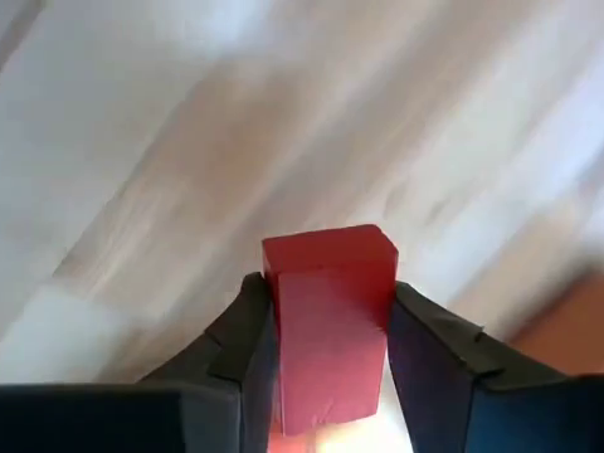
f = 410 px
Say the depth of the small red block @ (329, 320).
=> 97 mm
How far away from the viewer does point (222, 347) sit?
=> 68 mm
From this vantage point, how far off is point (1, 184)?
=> 120 mm
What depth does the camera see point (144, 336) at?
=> 162 mm
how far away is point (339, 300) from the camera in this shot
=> 95 mm
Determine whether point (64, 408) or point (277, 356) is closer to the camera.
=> point (64, 408)
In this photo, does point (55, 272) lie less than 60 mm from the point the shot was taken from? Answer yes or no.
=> no
